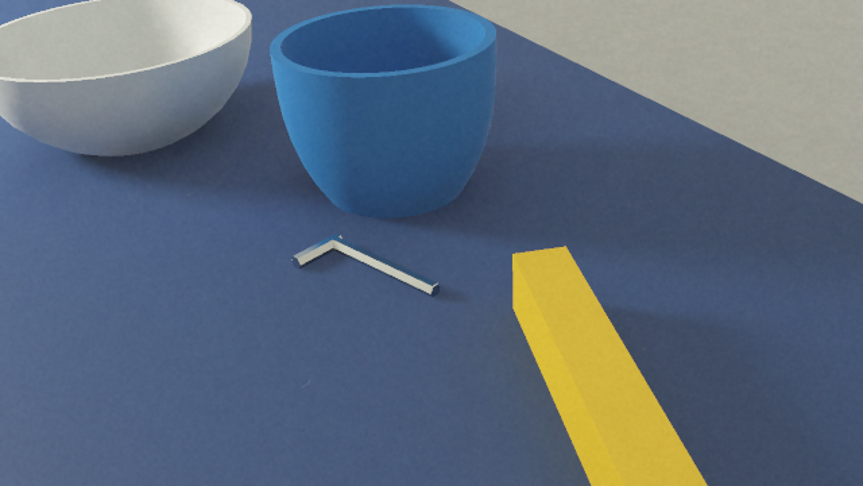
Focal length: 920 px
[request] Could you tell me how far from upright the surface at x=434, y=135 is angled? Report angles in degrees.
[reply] 6 deg
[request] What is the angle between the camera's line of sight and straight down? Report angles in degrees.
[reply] 60 deg
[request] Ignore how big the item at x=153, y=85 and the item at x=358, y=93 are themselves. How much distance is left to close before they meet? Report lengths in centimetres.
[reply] 4.8 cm
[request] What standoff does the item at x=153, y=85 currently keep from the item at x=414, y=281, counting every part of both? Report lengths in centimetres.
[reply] 12.0 cm
